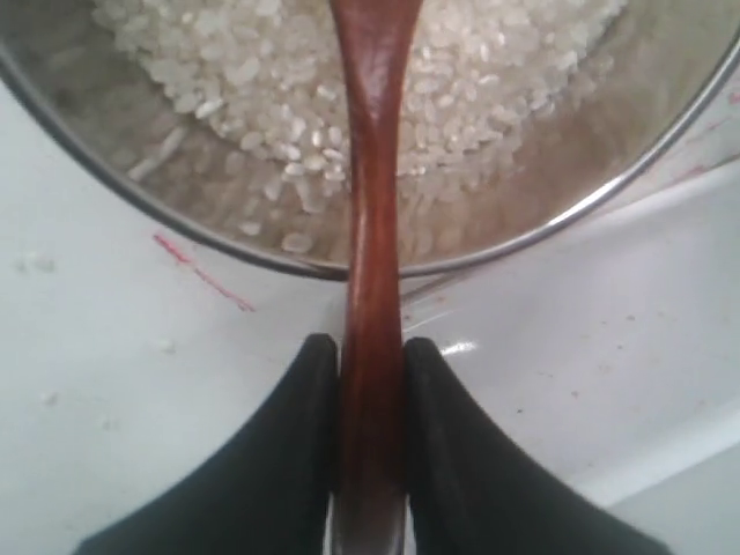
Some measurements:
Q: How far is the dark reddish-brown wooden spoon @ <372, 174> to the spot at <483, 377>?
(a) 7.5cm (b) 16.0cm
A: (b) 16.0cm
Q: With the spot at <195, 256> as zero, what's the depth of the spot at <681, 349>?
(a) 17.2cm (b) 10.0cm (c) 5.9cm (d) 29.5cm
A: (b) 10.0cm
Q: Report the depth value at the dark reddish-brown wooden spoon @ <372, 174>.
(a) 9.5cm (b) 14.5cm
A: (a) 9.5cm
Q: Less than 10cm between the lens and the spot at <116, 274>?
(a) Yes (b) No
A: (b) No
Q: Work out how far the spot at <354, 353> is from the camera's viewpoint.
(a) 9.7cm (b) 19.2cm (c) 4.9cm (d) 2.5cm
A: (a) 9.7cm
